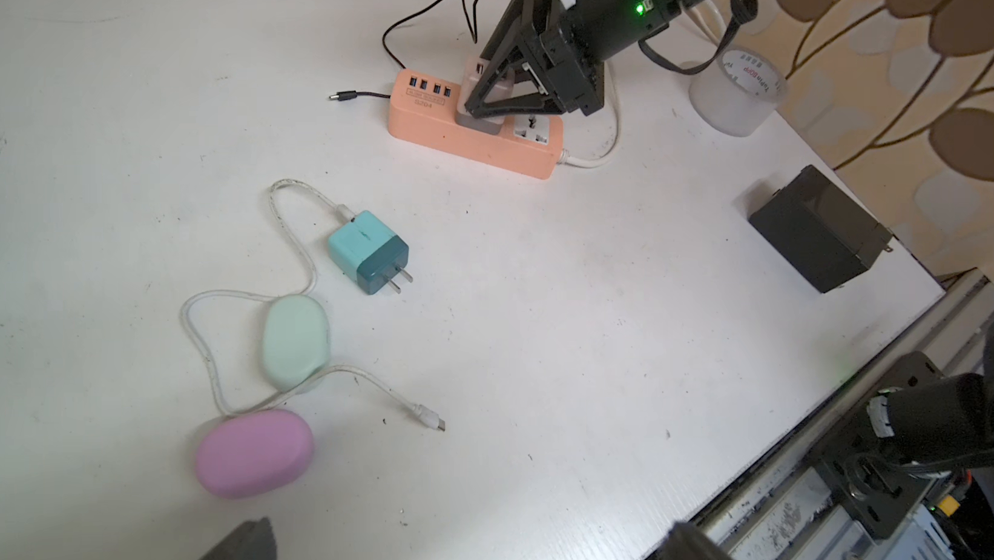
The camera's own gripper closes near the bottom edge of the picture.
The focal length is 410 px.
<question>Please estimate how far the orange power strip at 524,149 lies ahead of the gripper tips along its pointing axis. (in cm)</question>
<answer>32.0 centimeters</answer>
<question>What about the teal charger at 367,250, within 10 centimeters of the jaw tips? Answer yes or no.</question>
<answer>no</answer>
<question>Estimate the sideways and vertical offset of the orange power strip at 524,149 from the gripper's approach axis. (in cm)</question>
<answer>right by 5.1 centimeters / up by 4.7 centimeters</answer>
